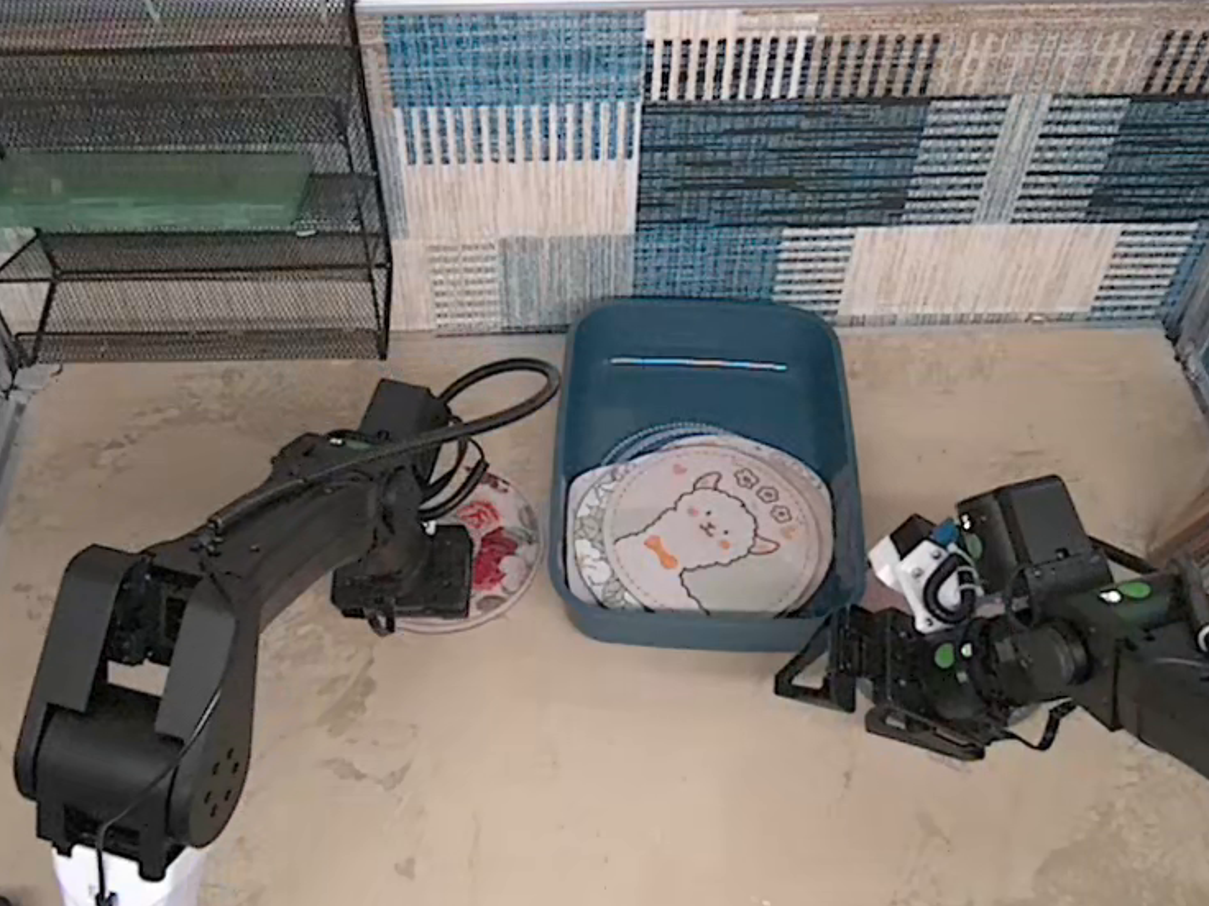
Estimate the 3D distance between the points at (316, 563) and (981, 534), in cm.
38.9
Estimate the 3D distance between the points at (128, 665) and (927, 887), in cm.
59.0
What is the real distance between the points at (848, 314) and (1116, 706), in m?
0.695
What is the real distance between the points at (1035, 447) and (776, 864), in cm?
47.9
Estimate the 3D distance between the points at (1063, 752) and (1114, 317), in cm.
66.4
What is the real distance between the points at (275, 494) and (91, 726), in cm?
16.4
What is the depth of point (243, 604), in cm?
57.3
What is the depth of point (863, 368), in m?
1.214
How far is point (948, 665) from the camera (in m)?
0.757
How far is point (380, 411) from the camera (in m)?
0.865
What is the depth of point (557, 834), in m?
0.922
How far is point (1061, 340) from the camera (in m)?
1.254
